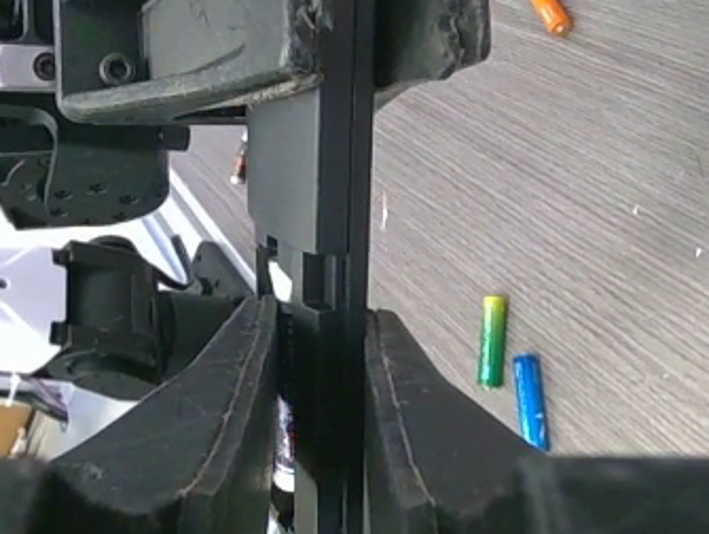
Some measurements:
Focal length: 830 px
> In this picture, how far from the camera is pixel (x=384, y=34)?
11.4 cm
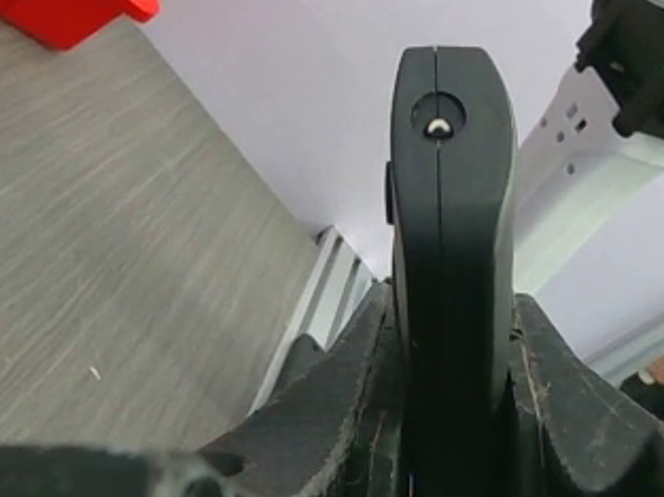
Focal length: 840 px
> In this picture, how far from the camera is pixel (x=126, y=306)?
53.4 cm
